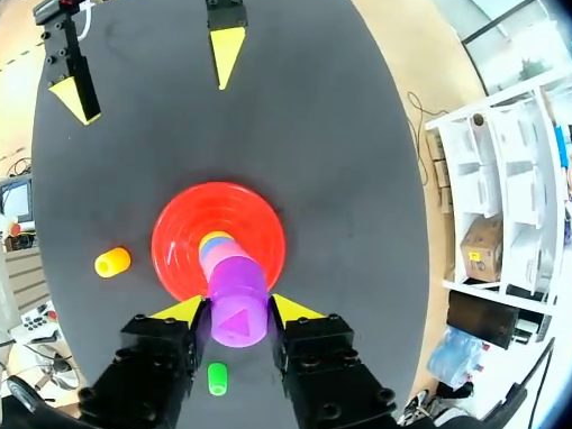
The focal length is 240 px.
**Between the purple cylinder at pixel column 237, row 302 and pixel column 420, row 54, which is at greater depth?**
That's pixel column 420, row 54.

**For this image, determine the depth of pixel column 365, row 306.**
I'd estimate 36.9 cm.

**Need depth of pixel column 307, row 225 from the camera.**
The depth is 33.5 cm.

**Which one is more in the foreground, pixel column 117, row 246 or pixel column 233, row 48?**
Pixel column 233, row 48 is closest.

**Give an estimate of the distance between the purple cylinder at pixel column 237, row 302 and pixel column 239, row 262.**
Straight line: 4.2 cm.

